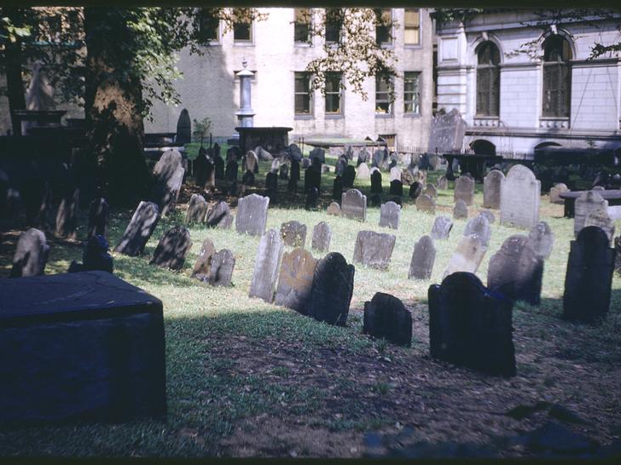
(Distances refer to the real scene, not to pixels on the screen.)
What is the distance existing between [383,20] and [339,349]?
39.8 ft

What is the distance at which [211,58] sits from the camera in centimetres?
3290

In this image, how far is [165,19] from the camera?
12494 mm

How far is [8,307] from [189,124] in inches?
1000

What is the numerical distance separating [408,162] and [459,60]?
6.64 m

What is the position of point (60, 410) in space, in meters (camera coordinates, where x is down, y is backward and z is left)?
(1.01, -4.07, 1.41)

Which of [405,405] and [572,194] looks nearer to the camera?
[405,405]

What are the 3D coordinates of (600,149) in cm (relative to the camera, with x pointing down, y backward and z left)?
(-280, -2462, -974)

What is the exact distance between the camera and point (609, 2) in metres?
3.68

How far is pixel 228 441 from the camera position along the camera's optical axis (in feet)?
13.9

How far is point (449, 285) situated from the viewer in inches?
235

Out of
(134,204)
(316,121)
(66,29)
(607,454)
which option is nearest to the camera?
(607,454)

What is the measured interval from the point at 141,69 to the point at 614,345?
324 inches

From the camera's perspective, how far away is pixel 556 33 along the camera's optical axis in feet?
88.2

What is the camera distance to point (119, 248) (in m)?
9.73

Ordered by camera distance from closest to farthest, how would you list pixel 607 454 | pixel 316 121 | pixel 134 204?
pixel 607 454
pixel 134 204
pixel 316 121

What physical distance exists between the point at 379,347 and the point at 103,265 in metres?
2.50

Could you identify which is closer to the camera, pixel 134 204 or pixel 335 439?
pixel 335 439

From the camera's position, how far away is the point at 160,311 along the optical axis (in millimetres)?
4229

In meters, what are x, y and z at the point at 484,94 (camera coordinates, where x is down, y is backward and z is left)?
(-5.75, -30.25, -7.19)

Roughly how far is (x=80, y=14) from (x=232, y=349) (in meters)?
12.4

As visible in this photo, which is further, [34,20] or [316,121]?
[316,121]

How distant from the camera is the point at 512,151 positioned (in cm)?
2877
